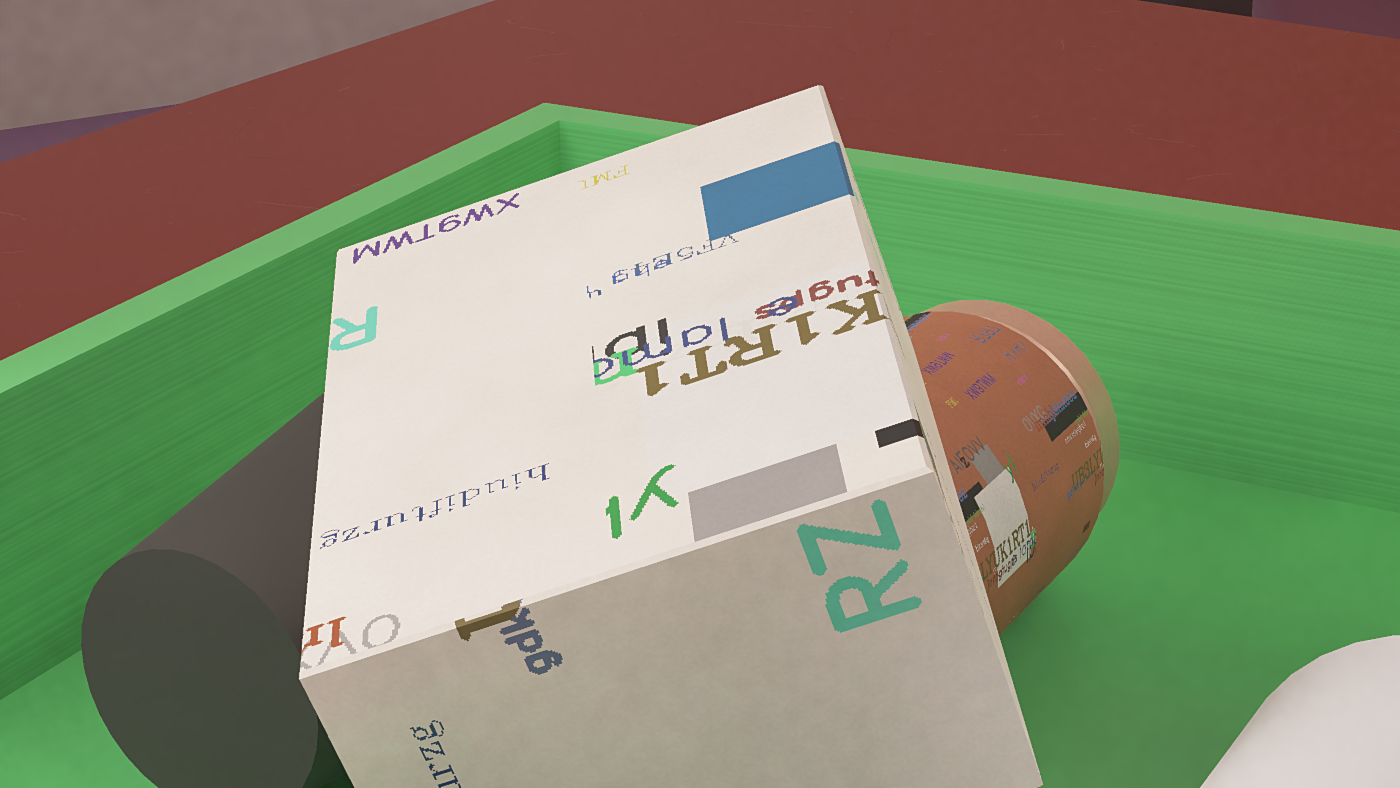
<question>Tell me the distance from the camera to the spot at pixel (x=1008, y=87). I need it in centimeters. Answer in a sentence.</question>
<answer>Its depth is about 111.0 cm.</answer>
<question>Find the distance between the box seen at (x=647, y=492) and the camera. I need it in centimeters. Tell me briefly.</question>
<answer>42.9 cm from the camera.</answer>
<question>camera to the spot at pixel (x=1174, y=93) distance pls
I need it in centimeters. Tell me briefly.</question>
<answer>Approximately 110.0 cm.</answer>
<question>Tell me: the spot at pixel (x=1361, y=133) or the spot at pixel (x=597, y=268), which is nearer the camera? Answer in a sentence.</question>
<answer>The closer one is the spot at pixel (x=597, y=268).</answer>
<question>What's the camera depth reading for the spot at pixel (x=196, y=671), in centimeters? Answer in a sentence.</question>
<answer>It's 55.0 cm away.</answer>
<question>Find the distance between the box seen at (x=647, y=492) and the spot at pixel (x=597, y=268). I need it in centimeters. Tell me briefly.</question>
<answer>About 8.0 cm apart.</answer>
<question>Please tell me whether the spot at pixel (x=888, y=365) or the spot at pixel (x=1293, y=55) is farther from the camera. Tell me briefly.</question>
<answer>Probably the spot at pixel (x=1293, y=55).</answer>
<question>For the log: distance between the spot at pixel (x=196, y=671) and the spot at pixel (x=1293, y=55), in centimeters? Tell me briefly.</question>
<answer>About 72.0 cm, straight-line.</answer>
